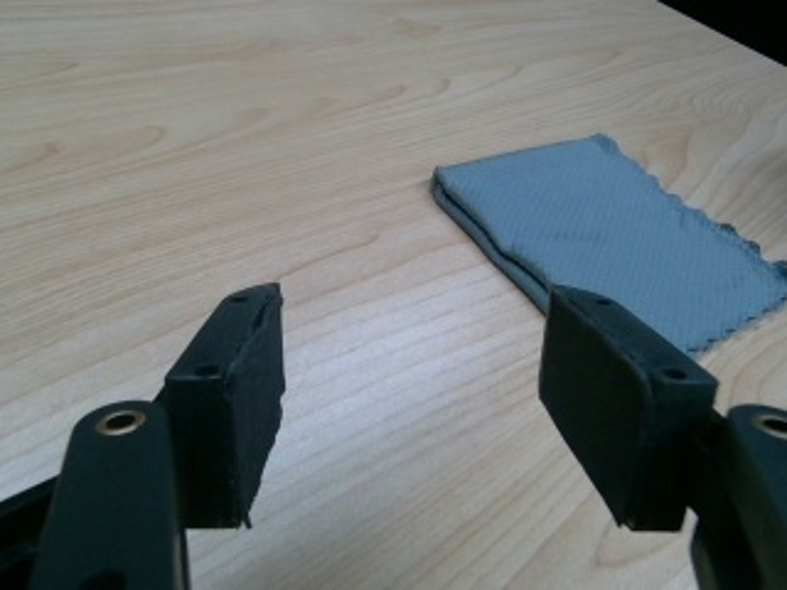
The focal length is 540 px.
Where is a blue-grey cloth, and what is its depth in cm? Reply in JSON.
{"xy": [569, 215], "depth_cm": 23.8}
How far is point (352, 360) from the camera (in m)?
0.169
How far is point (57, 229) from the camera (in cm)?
18.1
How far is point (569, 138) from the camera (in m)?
0.294
